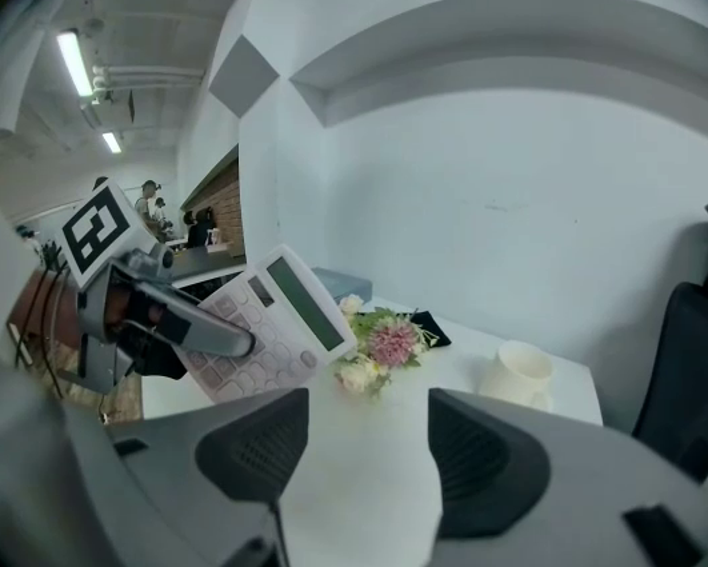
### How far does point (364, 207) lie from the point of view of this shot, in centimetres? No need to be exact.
62 centimetres

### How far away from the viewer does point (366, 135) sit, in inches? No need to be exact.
21 inches

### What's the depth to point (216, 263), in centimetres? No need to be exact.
118 centimetres

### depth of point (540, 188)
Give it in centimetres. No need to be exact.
29 centimetres

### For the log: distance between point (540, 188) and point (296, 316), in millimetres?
507 millimetres

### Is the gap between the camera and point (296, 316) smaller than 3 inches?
No

